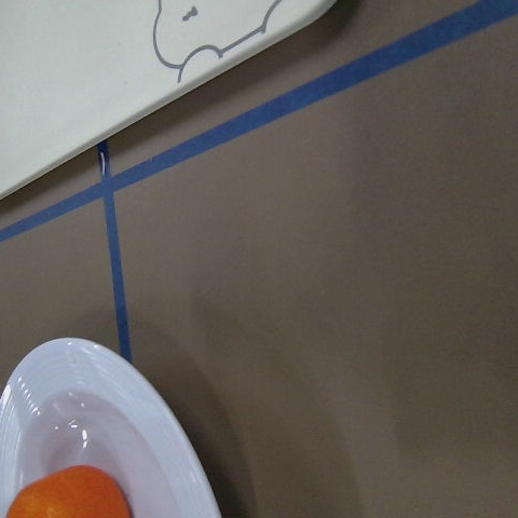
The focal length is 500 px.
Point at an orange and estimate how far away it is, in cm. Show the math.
Position in the image: (78, 491)
Edges: (21, 491), (121, 491)
Size in pixels = 121 − 21 = 100 px
Physical size ≈ 5.6 cm
Distance = focal length × physical size ÷ size in pixels = 500 × 5.6 ÷ 100 = 28.0 cm
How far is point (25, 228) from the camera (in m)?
0.385
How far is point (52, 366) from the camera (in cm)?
29.5
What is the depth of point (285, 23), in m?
0.222
